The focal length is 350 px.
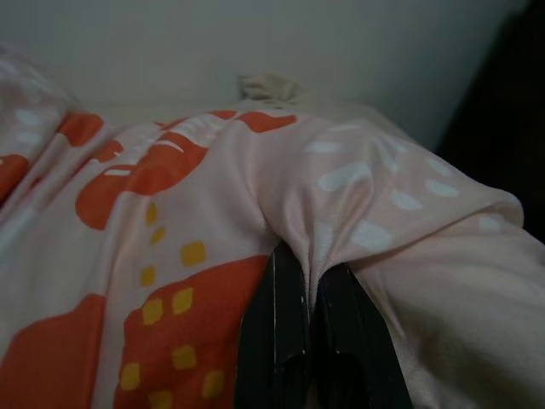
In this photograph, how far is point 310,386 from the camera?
7.1 centimetres

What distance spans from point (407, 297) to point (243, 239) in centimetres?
5.1

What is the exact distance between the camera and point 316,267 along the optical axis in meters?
0.086

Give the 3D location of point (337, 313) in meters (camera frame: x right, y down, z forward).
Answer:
(0.014, 0.025, 0.075)

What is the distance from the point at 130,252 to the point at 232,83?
2.824 feet

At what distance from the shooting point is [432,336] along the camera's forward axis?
0.085m

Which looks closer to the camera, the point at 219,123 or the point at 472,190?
the point at 472,190

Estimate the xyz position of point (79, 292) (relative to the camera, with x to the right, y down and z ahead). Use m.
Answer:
(-0.066, 0.032, 0.116)

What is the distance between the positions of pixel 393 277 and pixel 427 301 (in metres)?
0.011

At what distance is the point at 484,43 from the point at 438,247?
1122 mm

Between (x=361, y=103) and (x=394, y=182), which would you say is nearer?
(x=394, y=182)

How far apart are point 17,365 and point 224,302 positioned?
6.9 cm

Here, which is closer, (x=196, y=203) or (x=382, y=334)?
(x=382, y=334)

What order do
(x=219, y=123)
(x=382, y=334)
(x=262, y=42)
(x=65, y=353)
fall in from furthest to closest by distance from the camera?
(x=262, y=42)
(x=219, y=123)
(x=65, y=353)
(x=382, y=334)

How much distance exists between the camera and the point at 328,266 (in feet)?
0.285

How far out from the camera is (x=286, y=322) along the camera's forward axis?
7.3cm

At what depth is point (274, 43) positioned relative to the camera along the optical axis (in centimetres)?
87.9

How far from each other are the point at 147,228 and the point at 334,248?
75mm

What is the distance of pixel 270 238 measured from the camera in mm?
108

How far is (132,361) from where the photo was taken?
0.313 ft

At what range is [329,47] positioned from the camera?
90.8cm

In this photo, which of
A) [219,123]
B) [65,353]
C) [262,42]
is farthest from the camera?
[262,42]

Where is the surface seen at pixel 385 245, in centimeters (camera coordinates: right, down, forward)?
(3.1, 1.3, 9.6)
